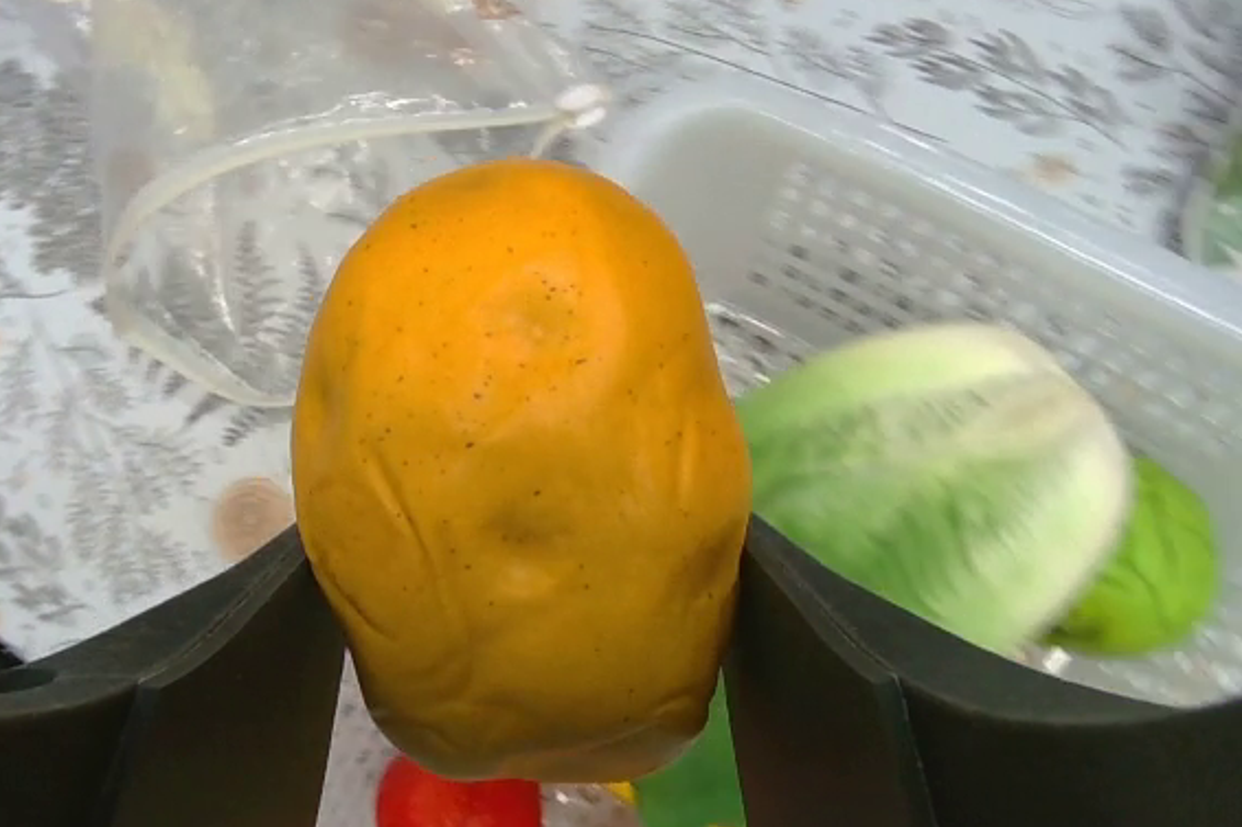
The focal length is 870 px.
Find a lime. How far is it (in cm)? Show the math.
Location: (1157, 560)
Edges: (1114, 654), (1193, 495)
Size in the image = sqrt((1193 - 1114)^2 + (654 - 495)^2) = 178 px
Physical size ≈ 5.4 cm
Distance = focal length * physical size / size in the image = 870 * 5.4 / 178 = 26.4 cm
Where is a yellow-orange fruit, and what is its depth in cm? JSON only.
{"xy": [518, 472], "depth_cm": 10.2}
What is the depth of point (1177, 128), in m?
0.341
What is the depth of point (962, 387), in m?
0.227
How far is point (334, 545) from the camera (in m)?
0.111
